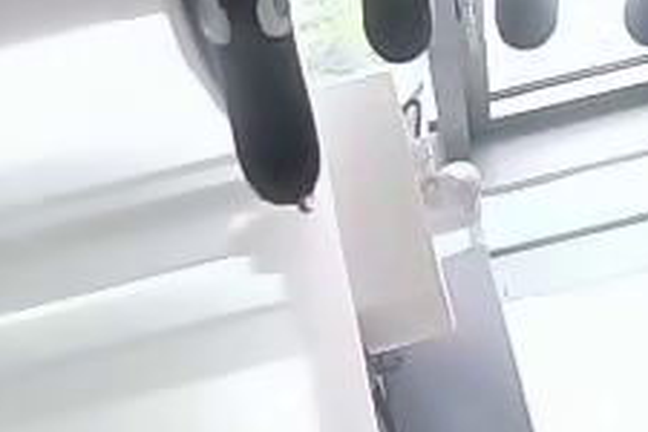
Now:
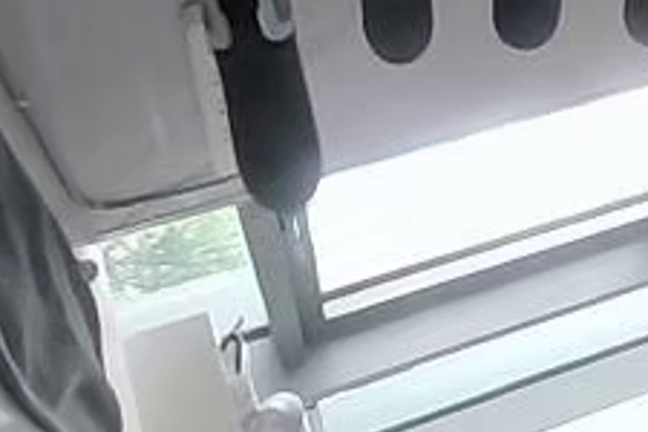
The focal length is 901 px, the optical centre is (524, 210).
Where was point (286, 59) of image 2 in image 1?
on the gripper
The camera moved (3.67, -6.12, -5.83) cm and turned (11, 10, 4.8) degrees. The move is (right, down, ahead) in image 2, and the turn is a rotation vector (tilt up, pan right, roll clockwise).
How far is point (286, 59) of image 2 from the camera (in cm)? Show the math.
Same point in image 1: it moves with the camera, so can't triangulate
Depth ≈ 12.2 cm
